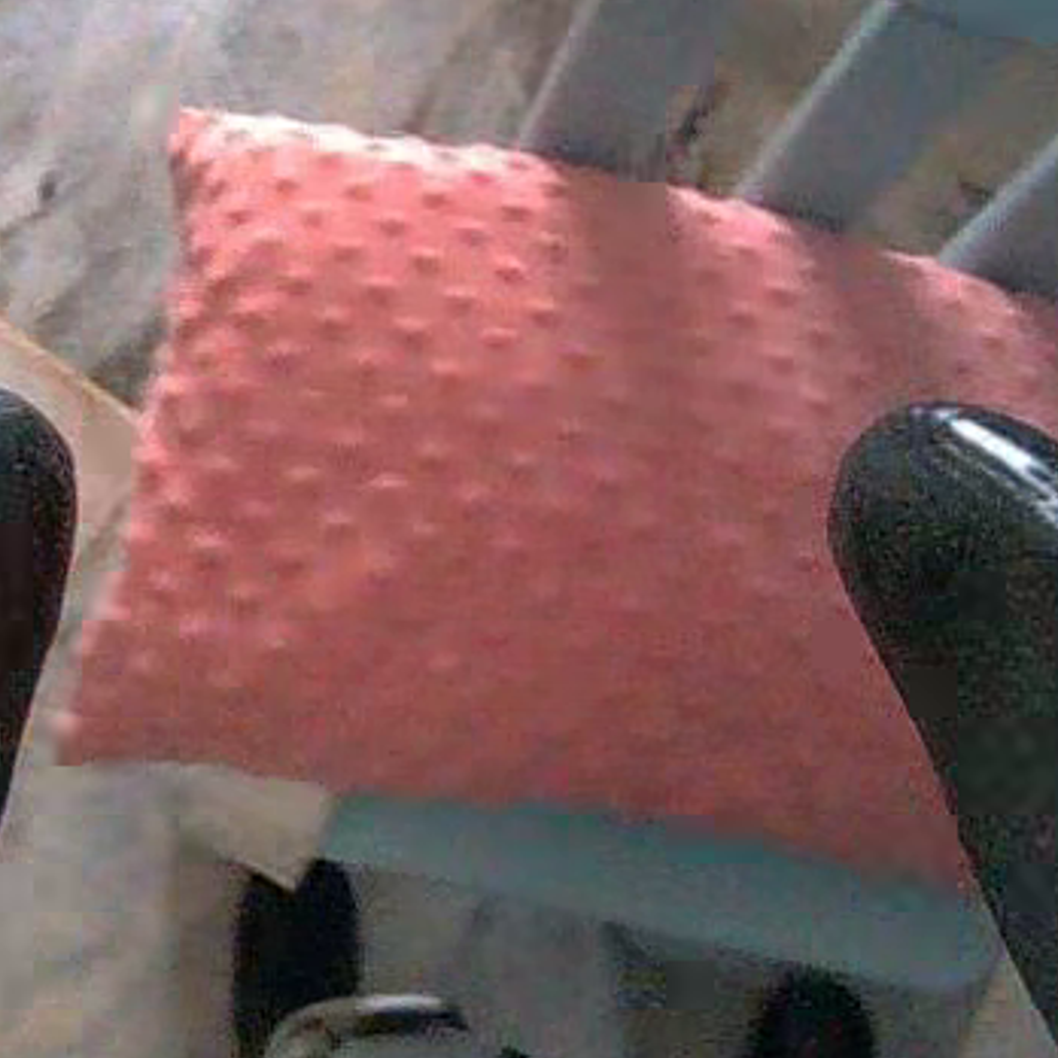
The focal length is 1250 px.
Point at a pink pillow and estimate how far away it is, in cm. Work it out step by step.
Pixel: (500, 424)
Endpoints: (620, 813), (705, 199)
Size in the image = sqrt((705 - 620)^2 + (813 - 199)^2) = 620 px
Physical size ≈ 21.3 cm
Depth = focal length * physical size / size in the image = 1250 * 21.3 / 620 = 42.9 cm
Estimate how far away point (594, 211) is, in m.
0.437
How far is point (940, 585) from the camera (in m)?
0.089
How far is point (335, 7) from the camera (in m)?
0.873
